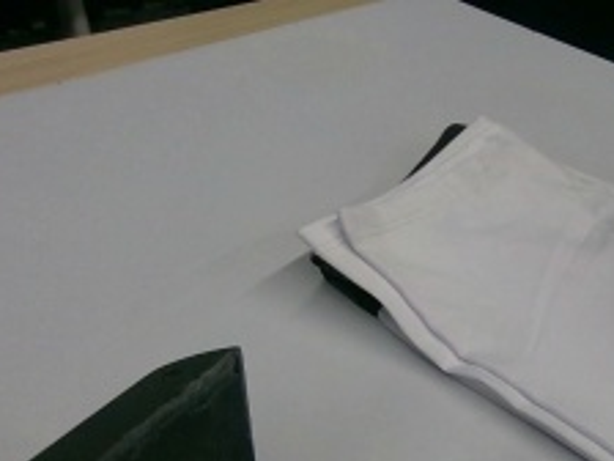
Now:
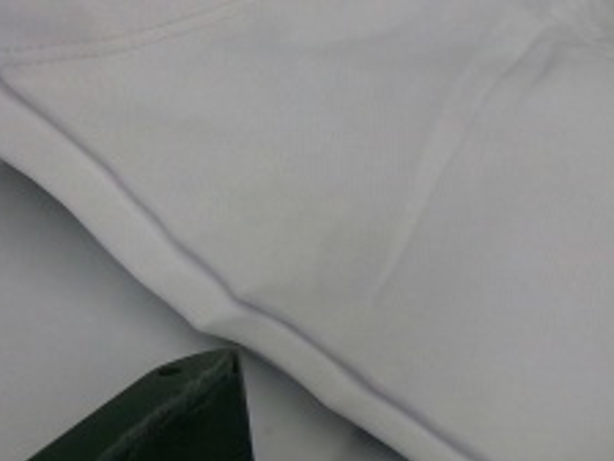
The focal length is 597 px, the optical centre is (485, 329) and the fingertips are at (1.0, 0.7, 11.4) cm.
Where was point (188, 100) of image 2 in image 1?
[419, 255]
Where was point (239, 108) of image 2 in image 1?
[445, 261]
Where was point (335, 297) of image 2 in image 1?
[508, 359]
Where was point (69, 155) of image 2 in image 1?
[381, 283]
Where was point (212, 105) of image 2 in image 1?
[431, 259]
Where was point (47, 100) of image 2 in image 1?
[370, 256]
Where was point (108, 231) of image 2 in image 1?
[395, 321]
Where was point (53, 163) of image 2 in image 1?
[375, 286]
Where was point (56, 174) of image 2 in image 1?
[375, 292]
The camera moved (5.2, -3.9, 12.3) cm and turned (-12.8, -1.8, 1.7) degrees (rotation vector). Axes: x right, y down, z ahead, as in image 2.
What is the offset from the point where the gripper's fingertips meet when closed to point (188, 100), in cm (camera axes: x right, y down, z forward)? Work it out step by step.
Same point in image 1: (419, 255)
Lens distortion: small
Corrected for the turn = (419, 255) rotated by (12.8, 1.8, -1.7) degrees = (431, 116)
Parallax in x = 431 - 188 = 243 px
Pixels from centre = 431 - 485 = -54 px
Depth = (focal length * move right - pixels from centre * move ahead) / parallax = (597 * 5.2 - (-54) * 12.3) / 243 = (3104.4 - (-664.2)) / 243 = 3768.6 / 243 = 15.5 cm
Right of the camera = (x - centre x) * depth / focal length = (188 - 485) * 15.5 / 597 = -7.7 cm
Down from the camera = (y - centre y) * depth / focal length = (100 - 329) * 15.5 / 597 = -5.9 cm
Offset = (right, down, depth) - fingertips = (-7.7, -5.9, 15.5) - (1.0, 0.7, 11.4) = (-8.7, -6.6, 4.1) cm
Between the fingers? no
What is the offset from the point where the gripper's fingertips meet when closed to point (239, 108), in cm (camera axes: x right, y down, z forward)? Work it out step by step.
Same point in image 1: (445, 261)
Lens distortion: small
Corrected for the turn = (445, 261) rotated by (12.8, 1.8, -1.7) degrees = (458, 121)
Parallax in x = 458 - 239 = 219 px
Pixels from centre = 458 - 485 = -27 px
Depth = (focal length * move right - pixels from centre * move ahead) / parallax = (597 * 5.2 - (-27) * 12.3) / 219 = (3104.4 - (-332.1)) / 219 = 3436.5 / 219 = 15.7 cm
Right of the camera = (x - centre x) * depth / focal length = (239 - 485) * 15.7 / 597 = -6.5 cm
Down from the camera = (y - centre y) * depth / focal length = (108 - 329) * 15.7 / 597 = -5.8 cm
Offset = (right, down, depth) - fingertips = (-6.5, -5.8, 15.7) - (1.0, 0.7, 11.4) = (-7.5, -6.5, 4.3) cm
Between the fingers? no
